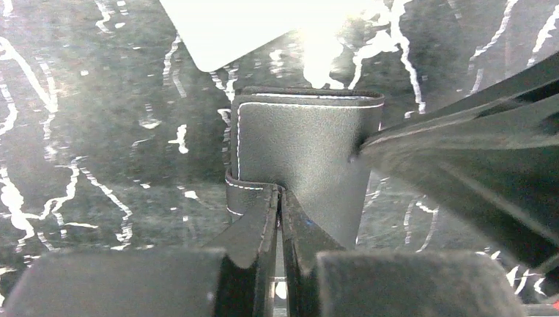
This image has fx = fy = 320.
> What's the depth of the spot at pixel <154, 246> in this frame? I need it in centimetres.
Approximately 20.0 centimetres
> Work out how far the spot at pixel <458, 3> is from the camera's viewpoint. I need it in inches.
Approximately 6.0 inches
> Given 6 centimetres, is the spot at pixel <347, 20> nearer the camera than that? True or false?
False
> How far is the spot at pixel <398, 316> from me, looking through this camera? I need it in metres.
Approximately 0.030 metres
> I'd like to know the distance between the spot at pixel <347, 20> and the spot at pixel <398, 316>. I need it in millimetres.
Approximately 149 millimetres
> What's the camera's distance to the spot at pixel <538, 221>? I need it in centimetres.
Approximately 10.3 centimetres
